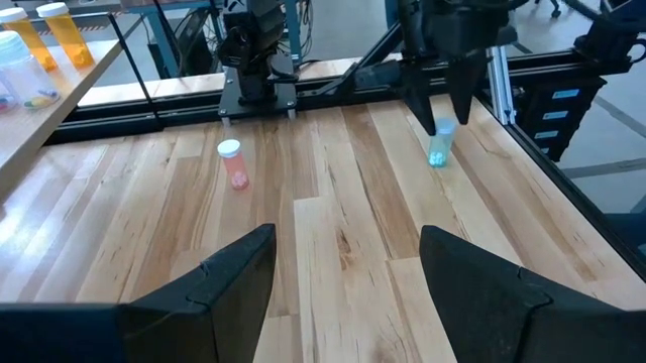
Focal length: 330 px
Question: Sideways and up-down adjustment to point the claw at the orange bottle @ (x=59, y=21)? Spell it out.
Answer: eleven inches to the left, then four inches up

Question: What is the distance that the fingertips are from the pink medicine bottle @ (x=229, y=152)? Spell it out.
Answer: twelve inches

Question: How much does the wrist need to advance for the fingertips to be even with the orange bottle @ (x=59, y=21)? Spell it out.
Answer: eleven inches

